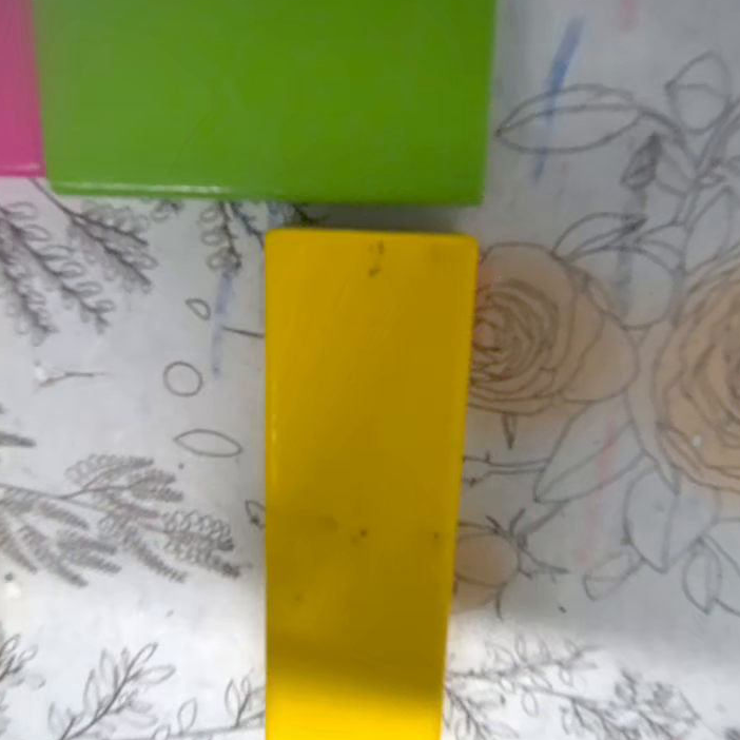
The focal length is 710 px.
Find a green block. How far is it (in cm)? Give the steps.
Pixel: (240, 70)
Opposite edges: (38, 69), (489, 74)
Apparent size = sqrt((489 - 38)^2 + (74 - 69)^2) = 451 px
Actual size: about 6.0 cm
Depth = focal length * actual size / apparent size = 710 * 6.0 / 451 = 9.4 cm
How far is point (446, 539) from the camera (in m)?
0.11
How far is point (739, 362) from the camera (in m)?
0.11
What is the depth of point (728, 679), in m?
0.13
